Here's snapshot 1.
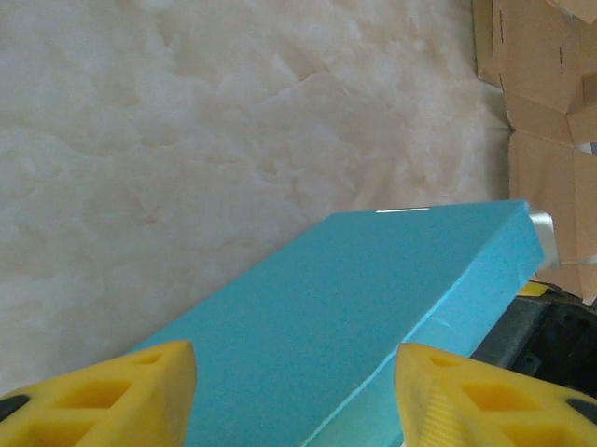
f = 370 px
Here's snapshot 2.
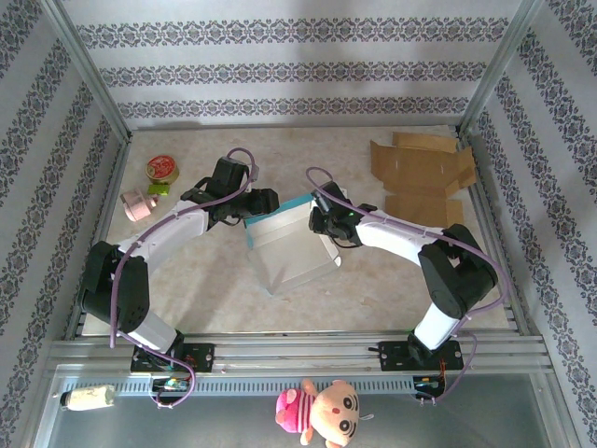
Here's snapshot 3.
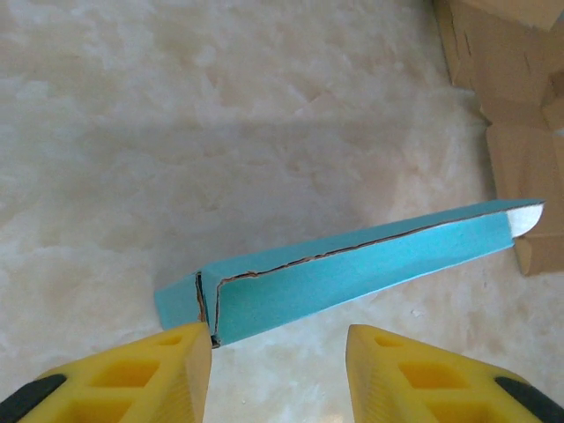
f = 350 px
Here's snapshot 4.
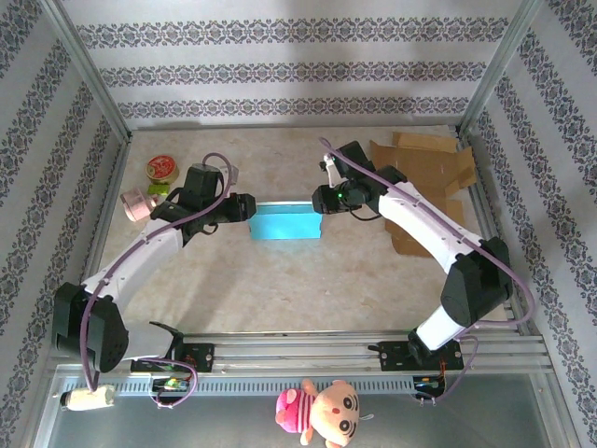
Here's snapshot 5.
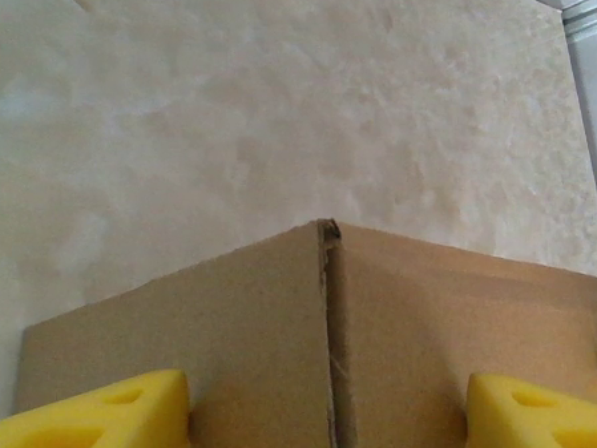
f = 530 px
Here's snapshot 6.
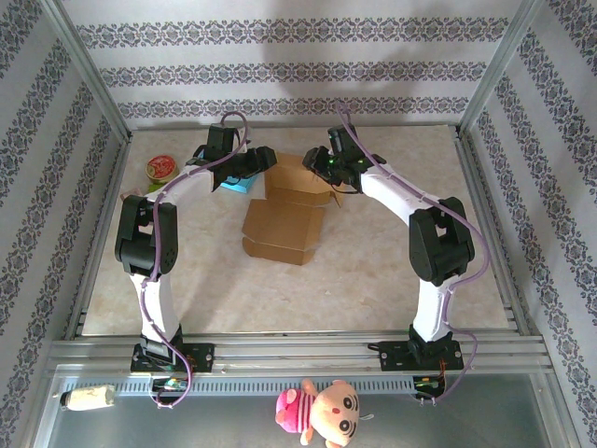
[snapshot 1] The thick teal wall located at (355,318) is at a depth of 13.4 centimetres.
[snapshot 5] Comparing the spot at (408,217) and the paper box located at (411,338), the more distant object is the spot at (408,217).
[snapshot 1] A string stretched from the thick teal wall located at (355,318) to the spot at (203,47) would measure 19.4 centimetres.
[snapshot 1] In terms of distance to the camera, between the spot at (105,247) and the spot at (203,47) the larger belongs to the spot at (203,47).
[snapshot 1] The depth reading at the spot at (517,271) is 15.1 centimetres.
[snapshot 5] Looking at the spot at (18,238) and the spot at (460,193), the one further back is the spot at (460,193).
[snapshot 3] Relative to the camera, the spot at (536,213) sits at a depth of 20.2 centimetres.
